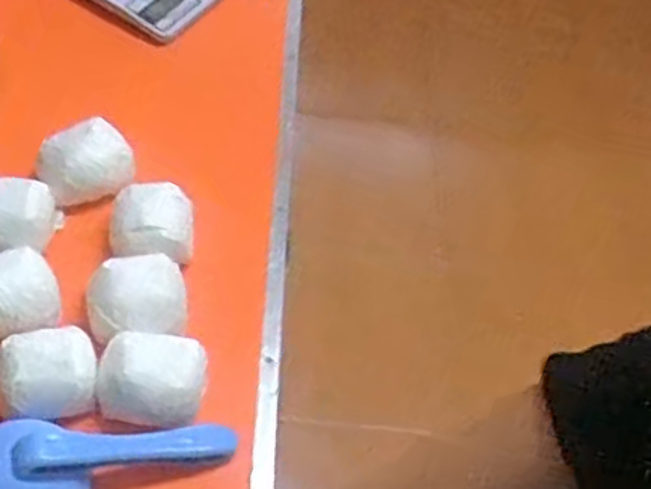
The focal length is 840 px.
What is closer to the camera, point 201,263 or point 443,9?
point 201,263

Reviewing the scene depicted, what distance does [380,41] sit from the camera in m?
2.042

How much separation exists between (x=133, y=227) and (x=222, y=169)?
50.4 centimetres

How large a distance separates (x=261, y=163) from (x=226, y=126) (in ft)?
0.247

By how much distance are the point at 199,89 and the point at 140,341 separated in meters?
0.590

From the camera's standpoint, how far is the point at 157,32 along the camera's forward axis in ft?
3.057

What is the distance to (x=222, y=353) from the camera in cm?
130.2

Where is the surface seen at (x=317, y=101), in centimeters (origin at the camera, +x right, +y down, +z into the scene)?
(-2.7, -37.3, 225.7)

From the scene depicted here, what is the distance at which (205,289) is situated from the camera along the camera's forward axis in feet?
4.221

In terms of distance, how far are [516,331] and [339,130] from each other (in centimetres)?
74.1

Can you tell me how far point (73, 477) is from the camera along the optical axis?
578 mm

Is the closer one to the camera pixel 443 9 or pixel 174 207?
pixel 174 207

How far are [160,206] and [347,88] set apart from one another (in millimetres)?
1506

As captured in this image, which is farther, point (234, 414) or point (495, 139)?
point (495, 139)

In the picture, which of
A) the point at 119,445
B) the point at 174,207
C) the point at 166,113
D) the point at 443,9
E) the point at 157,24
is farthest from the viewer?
the point at 443,9

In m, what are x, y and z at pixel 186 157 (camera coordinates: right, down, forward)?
(-0.206, -0.127, 1.233)

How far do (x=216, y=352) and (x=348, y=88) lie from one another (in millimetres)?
1079

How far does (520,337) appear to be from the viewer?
1.894 meters

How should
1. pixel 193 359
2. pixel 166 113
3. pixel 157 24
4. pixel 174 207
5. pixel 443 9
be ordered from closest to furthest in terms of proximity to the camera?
pixel 193 359, pixel 174 207, pixel 157 24, pixel 166 113, pixel 443 9

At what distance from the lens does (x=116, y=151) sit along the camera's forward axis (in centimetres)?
79.5

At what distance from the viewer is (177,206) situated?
0.746 metres

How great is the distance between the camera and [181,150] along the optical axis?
1.225 m

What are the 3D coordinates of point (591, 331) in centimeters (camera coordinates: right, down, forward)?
(57.4, 19.3, 193.2)
